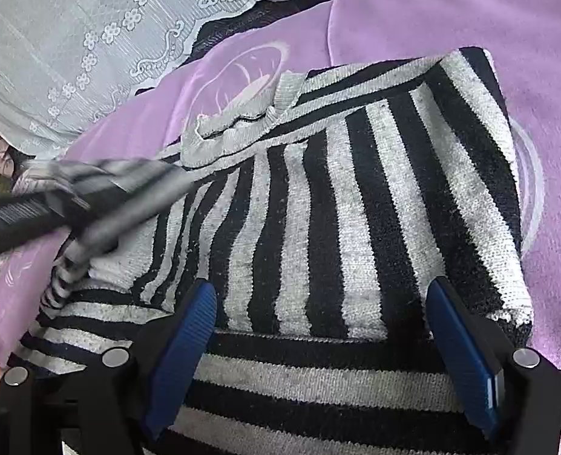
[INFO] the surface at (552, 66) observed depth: 15.1 cm.
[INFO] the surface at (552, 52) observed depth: 15.4 cm.
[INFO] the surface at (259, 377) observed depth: 14.4 cm.
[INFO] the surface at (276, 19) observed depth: 55.7 cm.
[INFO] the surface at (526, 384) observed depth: 6.2 cm.
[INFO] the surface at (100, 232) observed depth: 22.0 cm.
